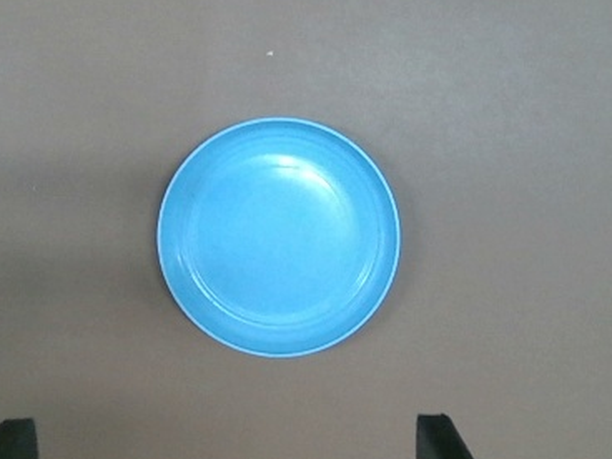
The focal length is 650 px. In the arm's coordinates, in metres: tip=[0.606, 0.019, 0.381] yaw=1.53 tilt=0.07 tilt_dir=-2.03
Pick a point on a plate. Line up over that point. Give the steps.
Plate: pixel (278, 217)
Going straight down, the gripper lands at: (281, 225)
Error right in the picture ≈ -0.002 m
Error up in the picture ≈ 0.007 m
Picture right, in the arm's axes = (cos(yaw), sin(yaw)) = (cos(1.53), sin(1.53)) = (0.041, 0.999)
Picture up, in the arm's axes = (-sin(yaw), cos(yaw)) = (-0.999, 0.041)
Move = error right × picture right + error up × picture up = -0.002 × (0.041, 0.999) + 0.007 × (-0.999, 0.041) = (-0.007, -0.002) m
Goal = tip + move = (0.606, 0.019) + (-0.007, -0.002) = (0.599, 0.017) m
Length of the move = √((-0.007)² + (-0.002)²) = 0.007 m
Lined up to begin with (within 0.02 m)? 0.007 < 0.02, so yes
